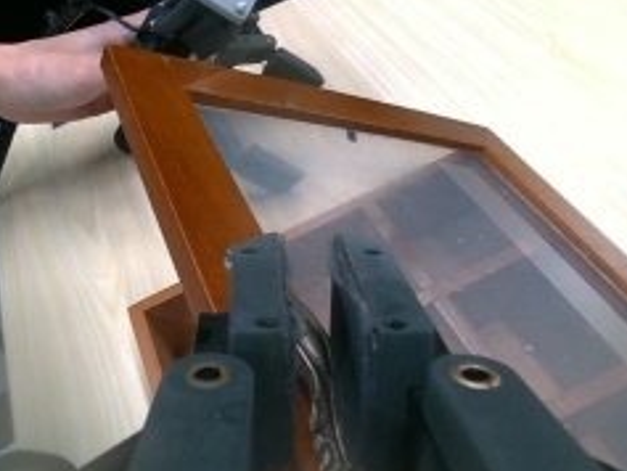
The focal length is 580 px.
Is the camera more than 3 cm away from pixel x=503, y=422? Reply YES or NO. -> YES
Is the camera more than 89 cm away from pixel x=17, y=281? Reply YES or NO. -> NO
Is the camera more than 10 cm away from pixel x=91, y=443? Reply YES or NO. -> YES
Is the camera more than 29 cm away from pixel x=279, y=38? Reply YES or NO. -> YES
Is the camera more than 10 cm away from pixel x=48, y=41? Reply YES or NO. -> YES
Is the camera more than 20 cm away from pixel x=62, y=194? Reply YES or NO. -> YES
